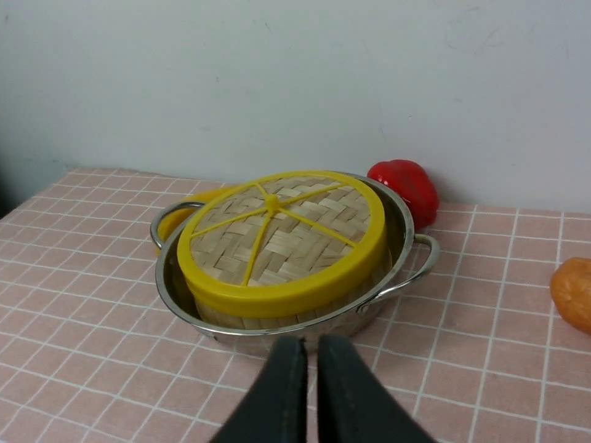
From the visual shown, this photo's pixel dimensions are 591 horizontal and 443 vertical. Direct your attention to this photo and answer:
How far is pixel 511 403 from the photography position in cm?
45.8

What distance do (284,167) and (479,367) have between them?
414 mm

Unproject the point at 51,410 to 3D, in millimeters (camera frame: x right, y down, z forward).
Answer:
(-245, 190, 557)

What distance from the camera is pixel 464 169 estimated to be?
2.216 ft

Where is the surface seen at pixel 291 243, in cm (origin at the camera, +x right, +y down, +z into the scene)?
(-0.4, 2.2, 53.5)

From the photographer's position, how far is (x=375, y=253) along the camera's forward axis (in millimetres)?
529

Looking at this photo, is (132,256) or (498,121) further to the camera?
(132,256)

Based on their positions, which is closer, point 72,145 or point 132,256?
point 132,256

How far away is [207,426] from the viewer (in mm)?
503

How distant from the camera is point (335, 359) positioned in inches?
3.99

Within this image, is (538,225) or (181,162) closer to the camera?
(538,225)

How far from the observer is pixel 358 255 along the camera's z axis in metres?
0.52

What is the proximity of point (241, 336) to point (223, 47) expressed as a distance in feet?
1.32

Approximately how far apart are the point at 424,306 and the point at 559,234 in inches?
7.01

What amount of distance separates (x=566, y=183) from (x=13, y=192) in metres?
1.08

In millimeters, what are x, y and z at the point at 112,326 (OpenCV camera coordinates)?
(-213, 122, 647)

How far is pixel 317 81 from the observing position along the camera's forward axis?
691 mm

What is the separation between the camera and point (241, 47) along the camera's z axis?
711 millimetres

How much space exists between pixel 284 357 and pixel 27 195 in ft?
4.03

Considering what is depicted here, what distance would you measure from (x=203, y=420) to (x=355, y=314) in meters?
0.17

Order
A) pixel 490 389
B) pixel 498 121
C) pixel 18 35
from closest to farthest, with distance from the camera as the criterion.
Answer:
pixel 490 389 < pixel 498 121 < pixel 18 35

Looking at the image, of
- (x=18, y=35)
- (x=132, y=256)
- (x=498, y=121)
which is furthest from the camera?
(x=18, y=35)

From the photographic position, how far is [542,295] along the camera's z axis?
21.49 inches
